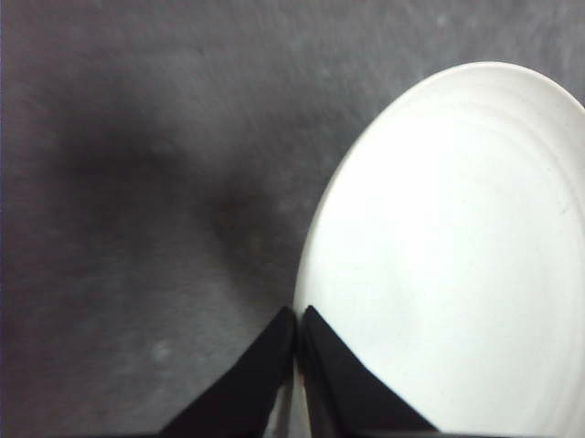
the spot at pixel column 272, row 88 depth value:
0.342 m.
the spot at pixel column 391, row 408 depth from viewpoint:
0.073 m.
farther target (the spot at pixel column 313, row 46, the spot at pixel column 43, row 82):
The spot at pixel column 313, row 46.
